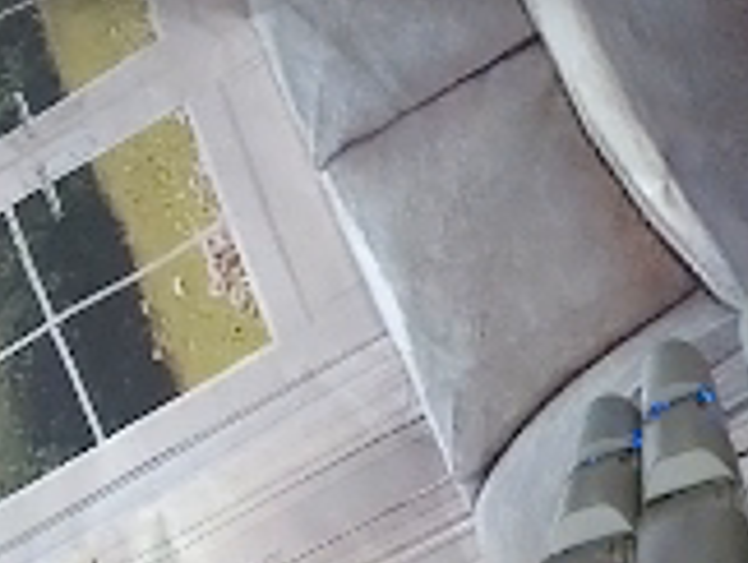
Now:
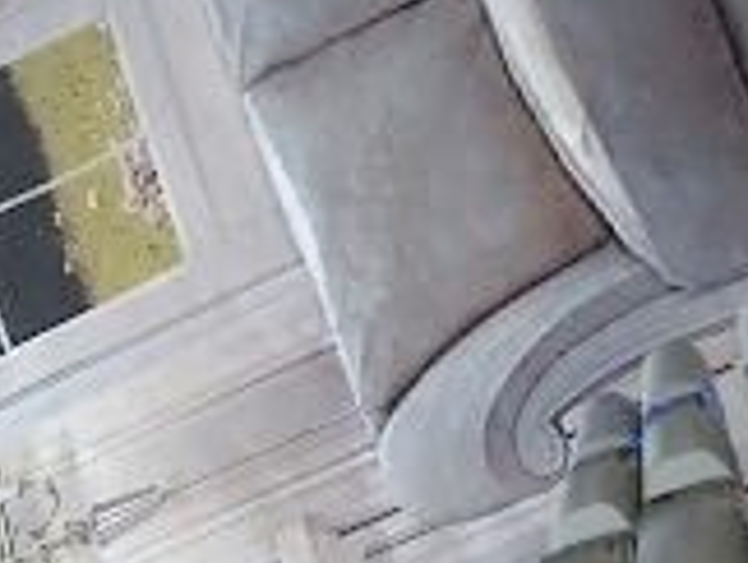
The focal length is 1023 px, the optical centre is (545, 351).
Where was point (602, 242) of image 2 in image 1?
[690, 292]
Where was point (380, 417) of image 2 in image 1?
[474, 485]
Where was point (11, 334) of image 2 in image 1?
[103, 425]
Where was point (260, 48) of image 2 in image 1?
[336, 125]
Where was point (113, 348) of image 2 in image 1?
[205, 432]
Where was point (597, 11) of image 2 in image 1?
[671, 62]
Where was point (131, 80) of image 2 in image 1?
[211, 167]
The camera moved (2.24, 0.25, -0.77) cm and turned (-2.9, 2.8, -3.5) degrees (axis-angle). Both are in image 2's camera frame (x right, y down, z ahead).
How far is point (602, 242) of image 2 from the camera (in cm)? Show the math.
In image 1: (690, 292)
Lens distortion: small, but non-square pixels can throw off triangulation
Depth by eye ≈ 54.8 cm
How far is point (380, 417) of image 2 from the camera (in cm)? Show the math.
In image 1: (474, 485)
Lens distortion: small, but non-square pixels can throw off triangulation
Depth by eye ≈ 56.3 cm
